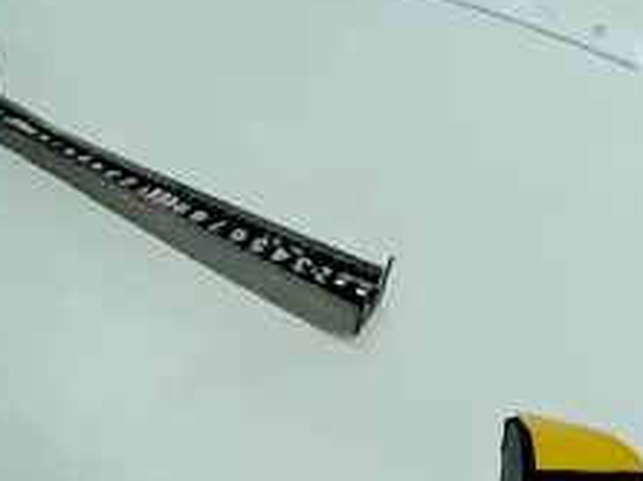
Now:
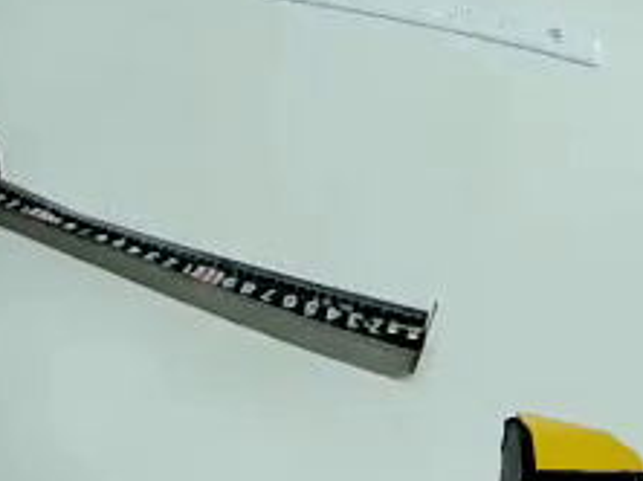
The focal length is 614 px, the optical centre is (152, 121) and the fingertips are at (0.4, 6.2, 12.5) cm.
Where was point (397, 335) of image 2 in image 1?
[344, 288]
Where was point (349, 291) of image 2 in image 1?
[302, 234]
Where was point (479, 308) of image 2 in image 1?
[447, 278]
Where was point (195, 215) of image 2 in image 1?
[170, 144]
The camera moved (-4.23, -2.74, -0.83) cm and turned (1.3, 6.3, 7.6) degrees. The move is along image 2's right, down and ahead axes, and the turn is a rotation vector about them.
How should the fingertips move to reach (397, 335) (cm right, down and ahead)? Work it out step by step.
In image 1: (344, 288)
Lens distortion: too large to triangulate
Depth ≈ 22.4 cm
Right of the camera ≈ 9.9 cm
Down from the camera ≈ 8.6 cm
Offset = (right, down, depth) - fingertips = (9.9, 8.6, 22.4) - (0.4, 6.2, 12.5) = (9.5, 2.4, 9.9) cm
Between the fingers? no
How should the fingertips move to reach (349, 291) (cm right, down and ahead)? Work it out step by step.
In image 1: (302, 234)
Lens distortion: noticeable, but triangulation still works here
Without the rotation = (302, 234) rotated by (-1.3, -6.3, -7.6) degrees = (247, 230)
Shift in x = 247 - 349 = -102 px
Pixels from centre = 247 - 152 = 95 px
Depth = (focal length × move right - pixels from centre × move ahead) / shift = (614 × (-4.23) - 95 × (-0.83)) / (-102) = (-2597.22 - (-78.85)) / (-102) = -2518.37 / (-102) = 24.7 cm
Right of the camera ≈ 8.4 cm
Down from the camera ≈ 7.3 cm
Offset = (right, down, depth) - fingertips = (8.4, 7.3, 24.7) - (0.4, 6.2, 12.5) = (8.0, 1.1, 12.2) cm
Between the fingers? no
